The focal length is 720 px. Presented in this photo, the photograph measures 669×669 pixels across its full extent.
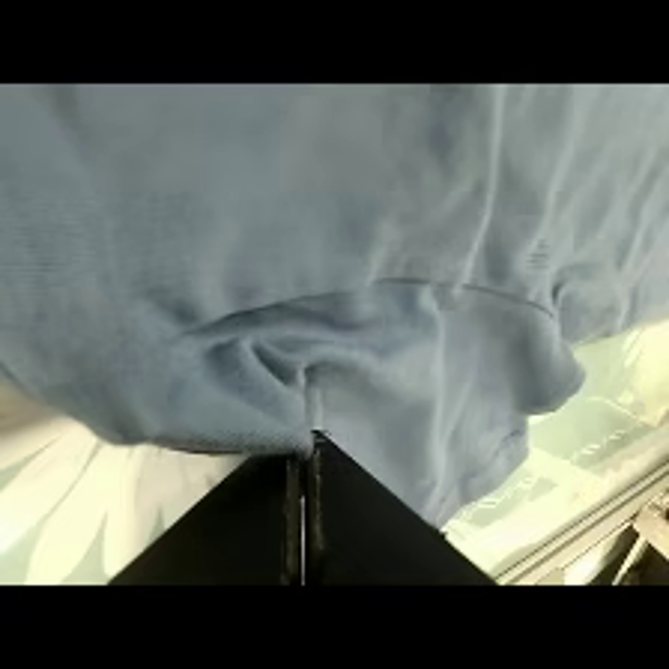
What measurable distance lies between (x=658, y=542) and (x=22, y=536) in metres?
0.508

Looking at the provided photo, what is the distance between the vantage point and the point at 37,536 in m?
0.158

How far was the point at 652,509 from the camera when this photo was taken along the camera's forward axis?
542 millimetres

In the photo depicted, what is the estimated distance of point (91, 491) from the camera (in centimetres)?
16.3

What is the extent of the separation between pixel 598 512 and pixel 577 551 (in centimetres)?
3.1

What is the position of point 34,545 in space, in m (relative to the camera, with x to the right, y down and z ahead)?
(-0.062, 0.044, 0.159)

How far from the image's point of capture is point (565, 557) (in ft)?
1.554

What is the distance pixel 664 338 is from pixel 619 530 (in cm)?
20.8

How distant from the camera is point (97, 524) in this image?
0.555ft

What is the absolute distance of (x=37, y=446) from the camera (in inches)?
5.75

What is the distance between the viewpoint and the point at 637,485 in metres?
0.519

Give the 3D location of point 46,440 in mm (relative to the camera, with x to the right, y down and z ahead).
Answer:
(-54, 19, 147)

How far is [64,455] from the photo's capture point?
0.499 feet

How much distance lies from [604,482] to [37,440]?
398 mm

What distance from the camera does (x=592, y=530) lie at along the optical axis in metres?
0.488

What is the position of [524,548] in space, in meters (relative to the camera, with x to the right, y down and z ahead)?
(0.121, 0.115, 0.409)
